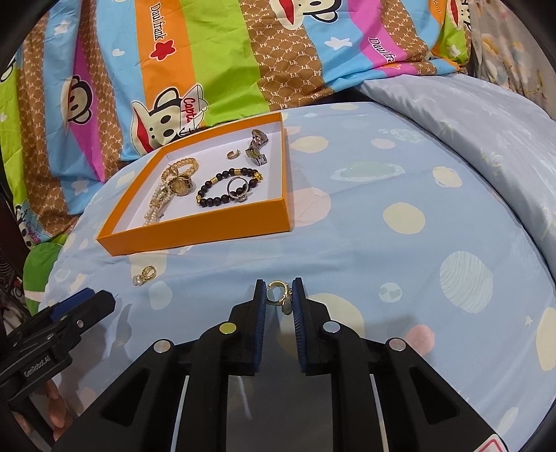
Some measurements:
The camera's distance to the spot at (x=108, y=170) is greater than its distance to the spot at (x=179, y=209) by 21.8 cm.
The distance from the camera to the spot at (x=166, y=294) is 14.7 cm.
Judging by eye, the spot at (x=265, y=400) is 8.9 cm from the camera.
The real-world distance between the spot at (x=166, y=294) and the spot at (x=108, y=170) is approximately 53.2 cm.
The camera sees the spot at (x=243, y=65) at a depth of 36.7 cm.
